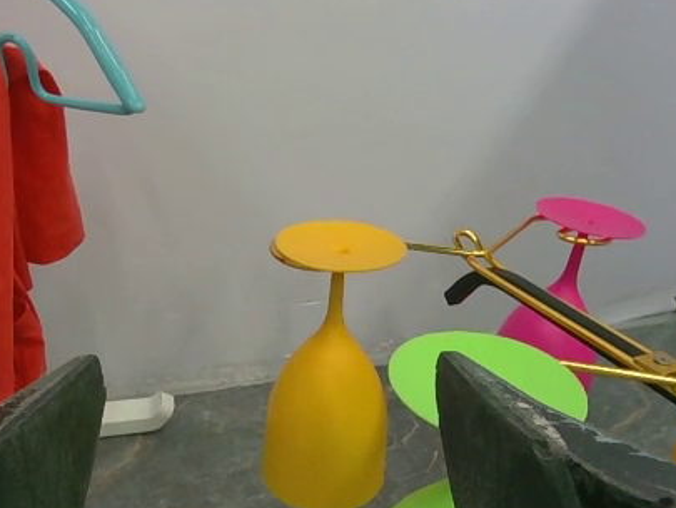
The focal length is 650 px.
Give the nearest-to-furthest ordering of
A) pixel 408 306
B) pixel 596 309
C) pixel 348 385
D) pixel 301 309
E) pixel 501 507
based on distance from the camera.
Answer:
1. pixel 501 507
2. pixel 348 385
3. pixel 301 309
4. pixel 408 306
5. pixel 596 309

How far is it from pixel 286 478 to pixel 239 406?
28.9 centimetres

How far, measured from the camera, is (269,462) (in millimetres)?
409

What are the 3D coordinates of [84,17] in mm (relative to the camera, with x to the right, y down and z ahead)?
(-117, -109, 294)

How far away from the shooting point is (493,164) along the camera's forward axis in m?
0.718

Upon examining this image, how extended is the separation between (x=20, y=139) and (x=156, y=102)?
240mm

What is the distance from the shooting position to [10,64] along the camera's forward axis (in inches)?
12.37

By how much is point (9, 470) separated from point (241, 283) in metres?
0.579

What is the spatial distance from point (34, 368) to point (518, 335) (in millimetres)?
349

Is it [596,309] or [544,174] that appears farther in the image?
[596,309]

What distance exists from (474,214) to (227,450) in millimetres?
366

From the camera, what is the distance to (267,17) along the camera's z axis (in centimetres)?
56.6

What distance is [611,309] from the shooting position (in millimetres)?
901

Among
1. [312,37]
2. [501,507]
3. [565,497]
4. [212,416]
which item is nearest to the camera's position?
[565,497]

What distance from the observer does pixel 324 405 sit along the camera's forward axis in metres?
0.385

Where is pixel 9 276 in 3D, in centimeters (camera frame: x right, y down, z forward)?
(-17.8, 1.2, 33.7)

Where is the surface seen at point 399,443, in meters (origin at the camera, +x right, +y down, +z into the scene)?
(0.060, 0.189, 0.648)

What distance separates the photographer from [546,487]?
90mm

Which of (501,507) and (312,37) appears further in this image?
(312,37)

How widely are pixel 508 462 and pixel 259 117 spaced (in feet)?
1.739

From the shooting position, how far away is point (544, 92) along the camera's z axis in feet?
2.303

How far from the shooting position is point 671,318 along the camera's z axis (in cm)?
91.8

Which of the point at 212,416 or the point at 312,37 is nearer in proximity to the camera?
the point at 312,37
